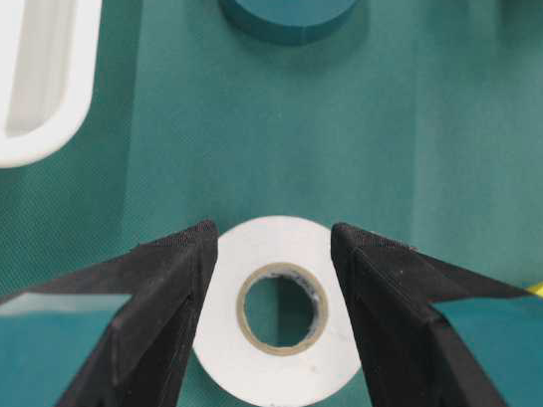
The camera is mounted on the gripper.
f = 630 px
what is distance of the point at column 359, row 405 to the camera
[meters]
approx. 0.266 meters
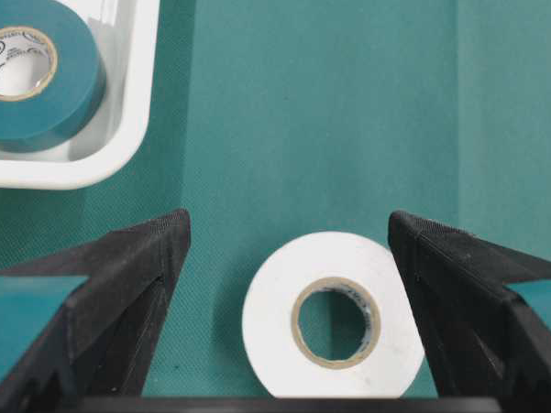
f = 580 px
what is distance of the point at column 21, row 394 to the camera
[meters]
approx. 0.088 meters
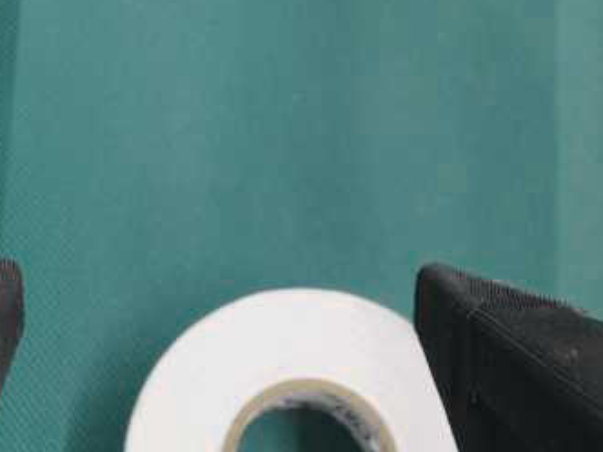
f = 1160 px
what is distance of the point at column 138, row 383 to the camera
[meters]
approx. 0.254 meters
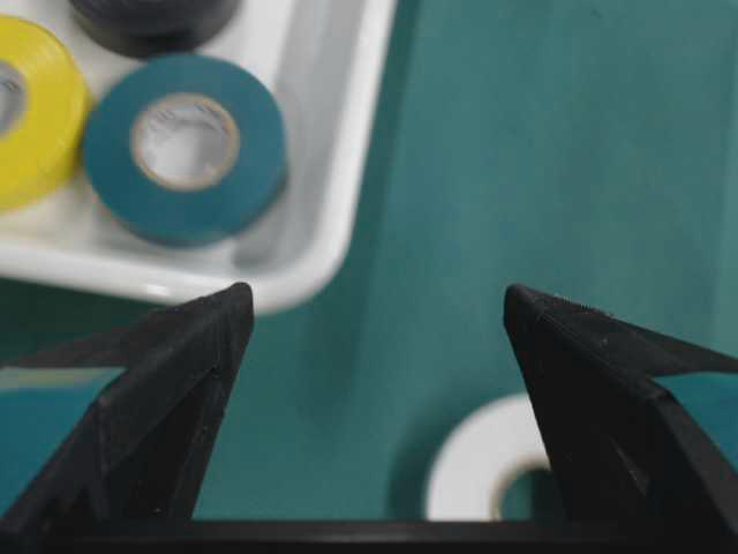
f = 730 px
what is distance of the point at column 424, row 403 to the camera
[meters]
approx. 0.264 meters
